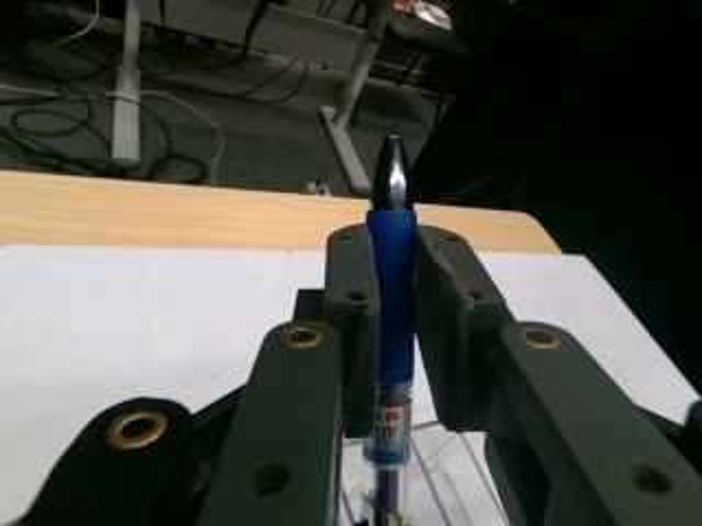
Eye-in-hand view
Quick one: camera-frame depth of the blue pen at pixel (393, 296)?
10.5 cm
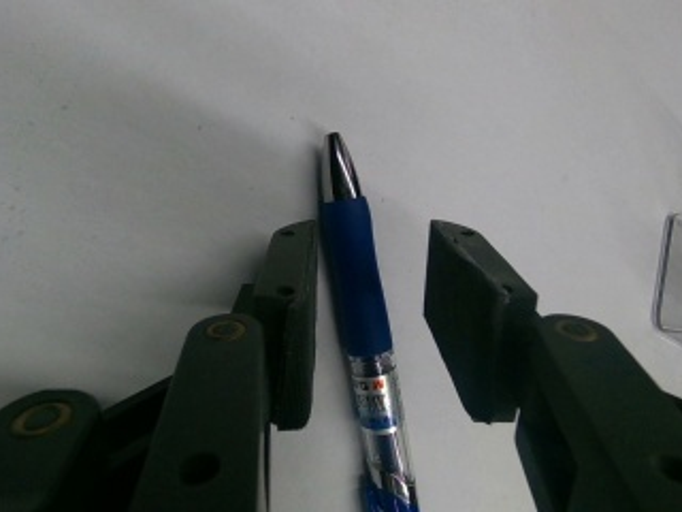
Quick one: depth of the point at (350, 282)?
11.6 cm
